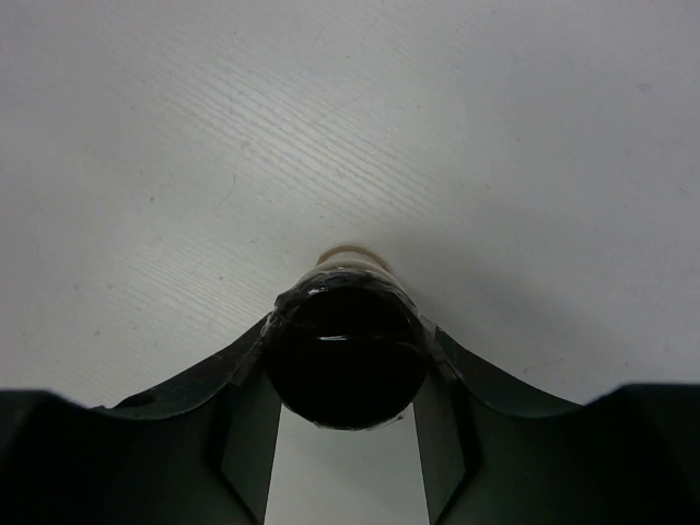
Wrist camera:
The range from the camera to the spot at (x=537, y=213) is 7.8 in.
The vector from the spot at (x=312, y=113) to the spot at (x=318, y=92) has a length of 0.4 in.
The spot at (x=318, y=92) has a depth from the camera of 7.8 in.
The spot at (x=312, y=113) is at a depth of 7.9 in.
The distance from the spot at (x=524, y=456) to the spot at (x=537, y=213) is 6.7 in.
Between the spot at (x=252, y=49) and the spot at (x=524, y=456), the one closer to the camera is the spot at (x=524, y=456).
The spot at (x=153, y=70) has a depth from the camera of 7.9 in.
